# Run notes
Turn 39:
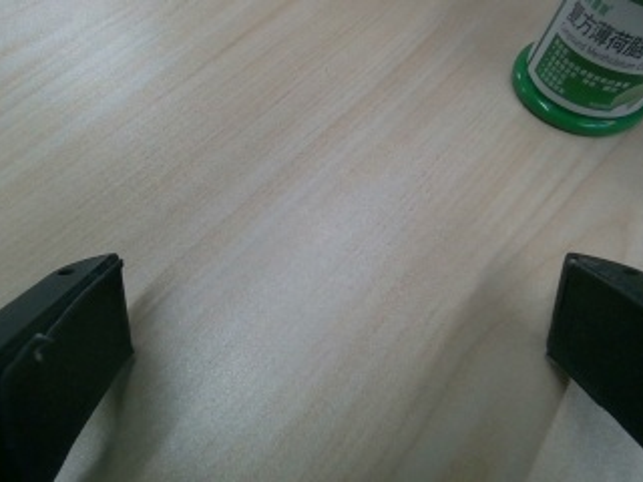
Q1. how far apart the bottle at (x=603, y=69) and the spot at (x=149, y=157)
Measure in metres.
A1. 0.119 m

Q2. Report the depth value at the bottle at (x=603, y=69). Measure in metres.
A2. 0.113 m

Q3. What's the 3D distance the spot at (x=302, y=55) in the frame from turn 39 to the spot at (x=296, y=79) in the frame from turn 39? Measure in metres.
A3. 0.011 m

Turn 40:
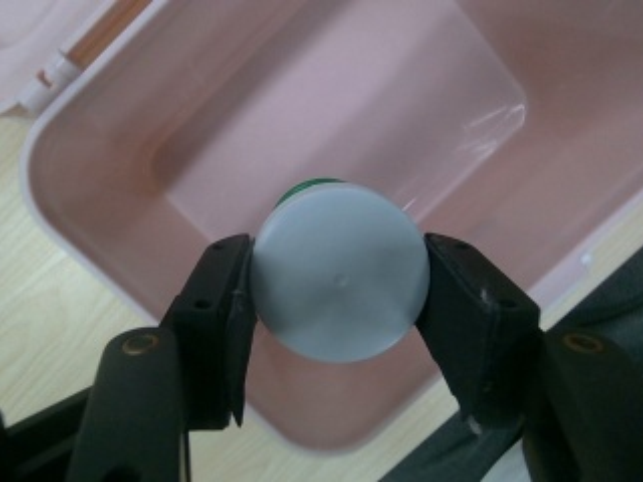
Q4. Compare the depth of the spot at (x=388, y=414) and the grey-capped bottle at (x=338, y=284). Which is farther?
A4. The spot at (x=388, y=414)

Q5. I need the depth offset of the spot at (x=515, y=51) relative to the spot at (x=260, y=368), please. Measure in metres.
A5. 0.074 m

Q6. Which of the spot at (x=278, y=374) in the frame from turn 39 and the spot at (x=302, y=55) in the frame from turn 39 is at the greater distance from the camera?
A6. The spot at (x=302, y=55) in the frame from turn 39

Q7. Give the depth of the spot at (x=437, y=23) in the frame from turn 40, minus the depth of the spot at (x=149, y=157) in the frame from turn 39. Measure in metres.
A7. 0.143 m

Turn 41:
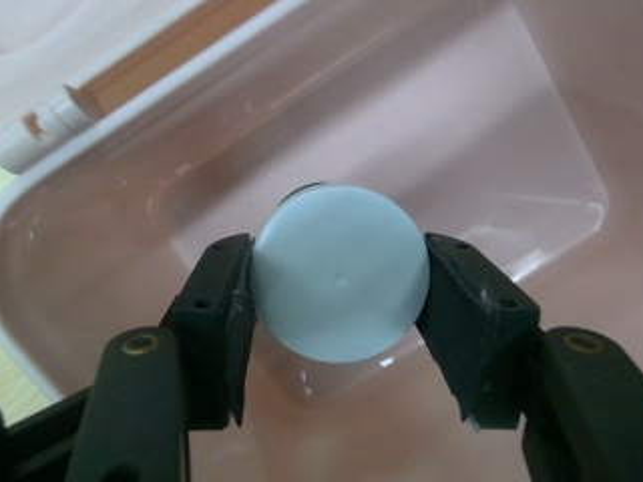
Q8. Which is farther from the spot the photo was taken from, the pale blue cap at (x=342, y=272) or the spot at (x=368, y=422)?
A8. The spot at (x=368, y=422)

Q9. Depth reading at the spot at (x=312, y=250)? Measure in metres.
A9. 0.094 m

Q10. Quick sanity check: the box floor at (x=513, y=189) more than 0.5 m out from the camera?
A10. No

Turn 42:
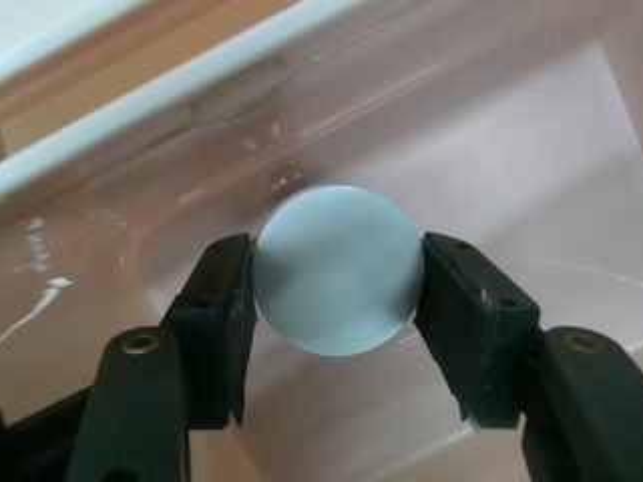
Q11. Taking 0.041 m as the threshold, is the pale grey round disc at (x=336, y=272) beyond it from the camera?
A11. Yes

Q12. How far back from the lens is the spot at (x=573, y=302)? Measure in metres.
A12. 0.191 m

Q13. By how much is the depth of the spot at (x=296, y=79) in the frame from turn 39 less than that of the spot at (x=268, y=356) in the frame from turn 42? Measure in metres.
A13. 0.048 m

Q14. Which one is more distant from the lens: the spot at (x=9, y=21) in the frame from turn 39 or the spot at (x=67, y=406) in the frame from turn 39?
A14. The spot at (x=9, y=21) in the frame from turn 39

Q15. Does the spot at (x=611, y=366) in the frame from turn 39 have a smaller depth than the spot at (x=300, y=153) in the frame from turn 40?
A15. Yes

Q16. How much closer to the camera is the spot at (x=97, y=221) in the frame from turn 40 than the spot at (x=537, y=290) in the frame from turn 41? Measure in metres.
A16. 0.069 m

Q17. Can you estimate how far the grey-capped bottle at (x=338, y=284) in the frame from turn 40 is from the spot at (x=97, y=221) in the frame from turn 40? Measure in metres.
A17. 0.112 m

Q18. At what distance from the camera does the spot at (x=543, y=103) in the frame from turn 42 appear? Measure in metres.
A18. 0.176 m

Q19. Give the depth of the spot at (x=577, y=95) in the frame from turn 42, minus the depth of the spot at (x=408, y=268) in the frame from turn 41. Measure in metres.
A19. 0.079 m

